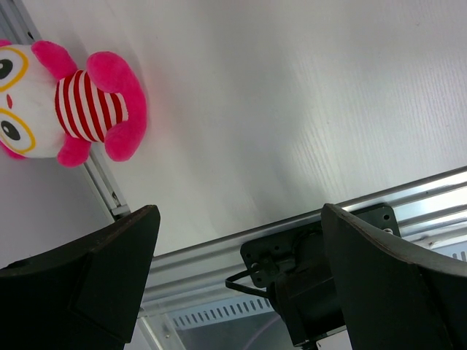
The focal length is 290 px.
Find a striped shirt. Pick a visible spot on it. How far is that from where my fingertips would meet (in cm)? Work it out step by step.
Where the fingertips would meet: at (239, 212), depth: about 14.9 cm
Striped shirt: at (88, 111), depth: about 29.9 cm
Ahead = object depth - fingertip depth = 29.9 - 14.9 = 15.0 cm
Right of the fingertips: about -15.8 cm
Down from the fingertips: about -8.7 cm
Distance = sqrt(ahead^2 + right^2 + down^2) = sqrt(15.0^2 + (-15.8)^2 + (-8.7)^2) = 23.5 cm
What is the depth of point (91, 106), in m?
0.298
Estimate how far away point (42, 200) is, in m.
0.369
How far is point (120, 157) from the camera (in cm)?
30.1
